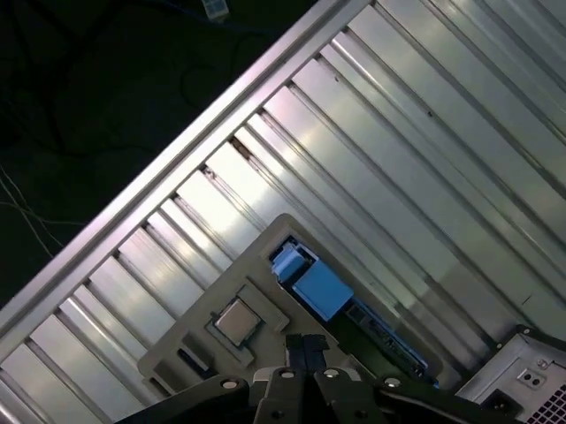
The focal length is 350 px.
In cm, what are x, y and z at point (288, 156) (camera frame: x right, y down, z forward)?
(0.8, -5.9, 34.9)

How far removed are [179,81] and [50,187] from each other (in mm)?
562

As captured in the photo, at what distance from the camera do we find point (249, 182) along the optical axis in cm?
34.7

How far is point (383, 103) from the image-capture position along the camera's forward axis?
0.352m

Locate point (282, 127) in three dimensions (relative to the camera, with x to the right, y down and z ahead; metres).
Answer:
(0.002, -0.088, 0.351)

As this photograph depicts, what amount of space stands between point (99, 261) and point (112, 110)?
100.0cm

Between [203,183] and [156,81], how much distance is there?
994 millimetres

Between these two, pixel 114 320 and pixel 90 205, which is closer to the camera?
pixel 114 320

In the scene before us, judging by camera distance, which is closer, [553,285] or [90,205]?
[553,285]

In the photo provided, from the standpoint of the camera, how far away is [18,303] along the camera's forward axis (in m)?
0.337

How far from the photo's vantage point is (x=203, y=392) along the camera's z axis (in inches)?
4.07

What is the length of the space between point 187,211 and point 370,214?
0.591 feet

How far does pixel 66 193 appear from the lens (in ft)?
3.831

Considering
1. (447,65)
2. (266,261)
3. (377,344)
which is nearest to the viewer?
(377,344)

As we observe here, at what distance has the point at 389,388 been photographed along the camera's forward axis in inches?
4.19

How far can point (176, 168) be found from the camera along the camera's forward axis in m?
0.353

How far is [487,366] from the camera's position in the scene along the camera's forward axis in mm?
334

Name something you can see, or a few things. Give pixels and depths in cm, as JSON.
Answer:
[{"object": "chip", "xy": [235, 321], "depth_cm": 32.4}, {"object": "disk", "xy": [321, 291], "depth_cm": 18.5}]
